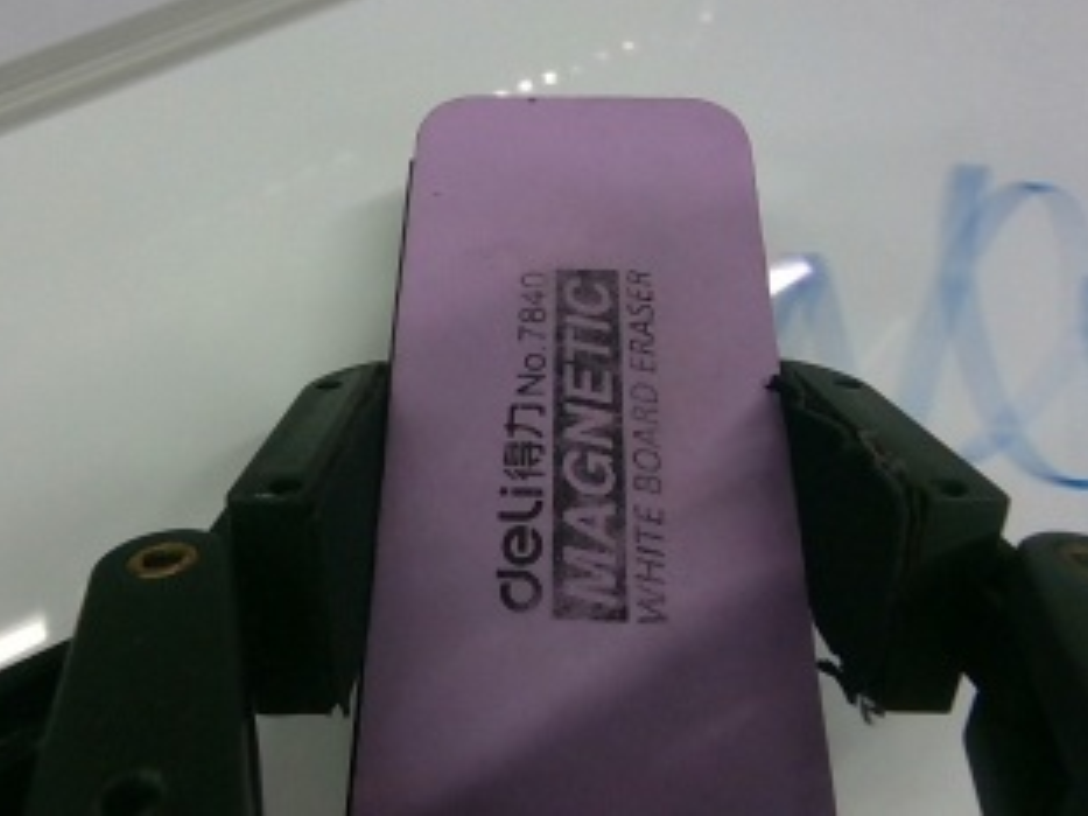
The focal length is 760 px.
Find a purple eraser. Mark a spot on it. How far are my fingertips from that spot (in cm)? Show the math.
Where the fingertips would meet: at (572, 446), depth ≈ 11.4 cm
Purple eraser: at (592, 670), depth ≈ 7.6 cm
Ahead = object depth − fingertip depth = 7.6 − 11.4 = -3.8 cm
Right of the fingertips ≈ -0.1 cm
Down from the fingertips ≈ 2.0 cm
Distance = √(ahead² + right² + down²) = √((-3.8)² + (-0.1)² + 2.0²) = 4.3 cm
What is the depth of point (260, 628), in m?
0.071
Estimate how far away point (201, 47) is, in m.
0.160
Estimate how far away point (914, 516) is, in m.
0.066
